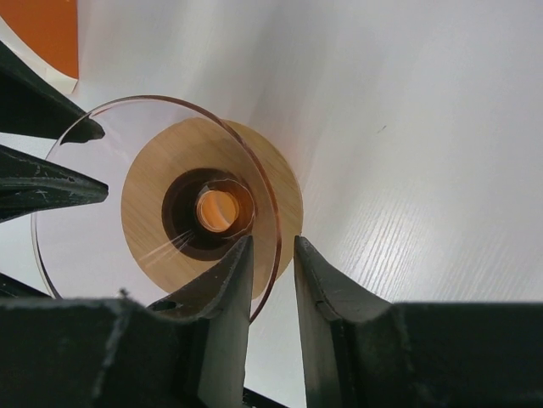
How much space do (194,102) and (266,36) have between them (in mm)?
100

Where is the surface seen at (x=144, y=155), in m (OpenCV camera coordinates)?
(-0.083, -0.032, 0.210)

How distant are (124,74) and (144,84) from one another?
27 mm

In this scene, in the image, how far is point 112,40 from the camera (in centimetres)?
35.8

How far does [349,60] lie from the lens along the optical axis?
1.057 ft

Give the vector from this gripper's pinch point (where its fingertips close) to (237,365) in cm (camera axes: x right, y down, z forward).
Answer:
(-1.0, 3.0, -5.1)

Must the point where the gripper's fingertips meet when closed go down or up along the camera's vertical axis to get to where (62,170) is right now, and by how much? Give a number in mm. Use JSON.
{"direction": "up", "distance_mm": 31}

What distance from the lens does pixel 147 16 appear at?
1.148 ft

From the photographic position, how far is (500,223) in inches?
12.36

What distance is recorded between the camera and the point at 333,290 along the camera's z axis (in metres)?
0.086

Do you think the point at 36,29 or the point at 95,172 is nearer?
the point at 95,172

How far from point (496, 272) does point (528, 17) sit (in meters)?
0.235

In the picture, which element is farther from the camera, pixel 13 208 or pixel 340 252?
pixel 340 252

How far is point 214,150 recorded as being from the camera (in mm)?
205

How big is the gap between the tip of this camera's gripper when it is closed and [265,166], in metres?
0.066

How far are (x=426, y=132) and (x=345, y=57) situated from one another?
0.350 feet

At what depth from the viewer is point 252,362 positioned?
36.4 cm

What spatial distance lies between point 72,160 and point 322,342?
148 mm

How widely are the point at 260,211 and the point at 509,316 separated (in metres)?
0.174

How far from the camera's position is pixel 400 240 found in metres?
0.329

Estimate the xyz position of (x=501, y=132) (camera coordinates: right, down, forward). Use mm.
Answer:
(212, -69, 307)

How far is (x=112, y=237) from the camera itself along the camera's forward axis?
0.675 feet

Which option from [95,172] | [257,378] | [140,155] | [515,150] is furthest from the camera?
[257,378]

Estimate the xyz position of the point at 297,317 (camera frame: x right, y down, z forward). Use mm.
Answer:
(23, 118, 352)

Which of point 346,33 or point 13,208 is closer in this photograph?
point 13,208

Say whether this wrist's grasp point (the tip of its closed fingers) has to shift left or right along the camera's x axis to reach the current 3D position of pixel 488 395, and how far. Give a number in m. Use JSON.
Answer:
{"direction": "right", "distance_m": 0.020}

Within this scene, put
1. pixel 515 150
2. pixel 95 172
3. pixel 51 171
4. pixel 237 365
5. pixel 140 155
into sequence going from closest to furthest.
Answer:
1. pixel 237 365
2. pixel 51 171
3. pixel 95 172
4. pixel 140 155
5. pixel 515 150
